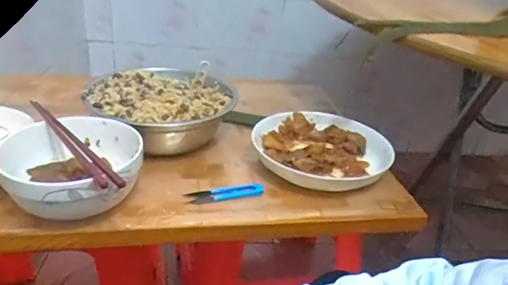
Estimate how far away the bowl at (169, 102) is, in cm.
65.3
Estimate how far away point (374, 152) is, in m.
0.615
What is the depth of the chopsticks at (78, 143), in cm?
48.7
